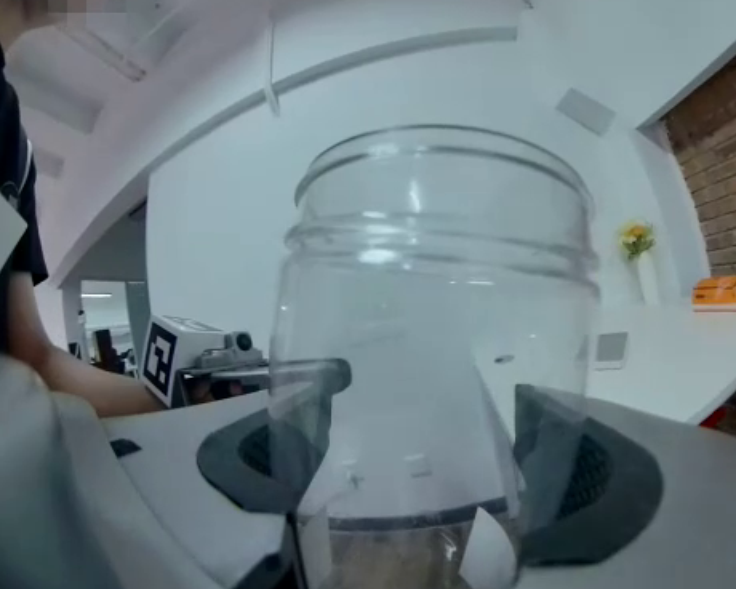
what is distance between pixel [602, 135] and the flowers @ [636, 240]
(in mm) A rough figure will do. Don't use digits.
four hundred ninety-one millimetres
In this picture, how far from the camera is the flowers @ [636, 240]? (in mm) A rough figure will do. Don't use digits.
four hundred seventy-seven millimetres
Say the depth of pixel [610, 236]. (in mm) A rough figure will do. Don't use digits.
six hundred six millimetres
